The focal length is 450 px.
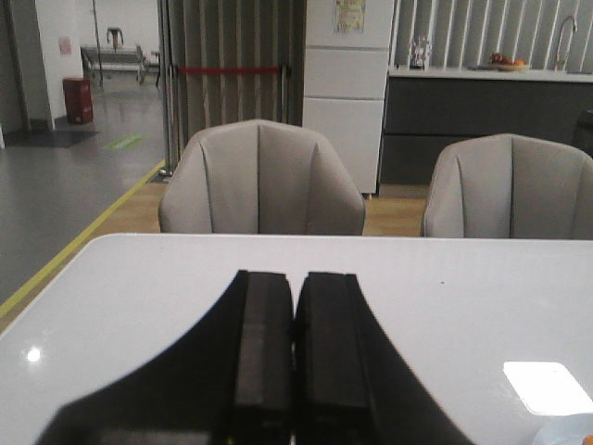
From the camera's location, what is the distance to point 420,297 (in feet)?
2.292

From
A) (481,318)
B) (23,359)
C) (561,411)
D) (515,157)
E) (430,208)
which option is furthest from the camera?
(515,157)

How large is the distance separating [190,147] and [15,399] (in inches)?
29.49

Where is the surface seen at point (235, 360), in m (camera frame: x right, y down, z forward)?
(-0.011, 0.028, 0.081)

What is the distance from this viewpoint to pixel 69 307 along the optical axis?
649 millimetres

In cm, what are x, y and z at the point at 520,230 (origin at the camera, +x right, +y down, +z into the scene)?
(54.0, 6.9, 110.8)

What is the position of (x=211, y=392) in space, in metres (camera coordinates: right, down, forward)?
(-0.013, 0.029, 0.070)

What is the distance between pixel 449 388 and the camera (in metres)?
0.513

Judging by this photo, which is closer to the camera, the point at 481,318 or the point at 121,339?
the point at 121,339

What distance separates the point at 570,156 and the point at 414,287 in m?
0.634

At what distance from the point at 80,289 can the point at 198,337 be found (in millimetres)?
692

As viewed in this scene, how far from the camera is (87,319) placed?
2.045 ft

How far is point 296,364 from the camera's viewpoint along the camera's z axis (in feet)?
0.284

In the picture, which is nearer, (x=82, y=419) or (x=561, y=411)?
(x=82, y=419)

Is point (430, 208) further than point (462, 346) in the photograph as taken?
Yes

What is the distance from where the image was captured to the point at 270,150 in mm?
1185

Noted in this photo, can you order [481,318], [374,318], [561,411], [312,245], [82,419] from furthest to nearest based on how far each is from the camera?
[312,245] → [481,318] → [561,411] → [374,318] → [82,419]

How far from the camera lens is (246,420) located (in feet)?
0.233

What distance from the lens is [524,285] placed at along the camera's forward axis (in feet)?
2.445

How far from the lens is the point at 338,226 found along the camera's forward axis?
112.2 centimetres

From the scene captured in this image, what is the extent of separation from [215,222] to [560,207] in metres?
0.826

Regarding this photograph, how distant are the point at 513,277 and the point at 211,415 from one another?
804mm

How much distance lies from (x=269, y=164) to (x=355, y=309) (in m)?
1.094
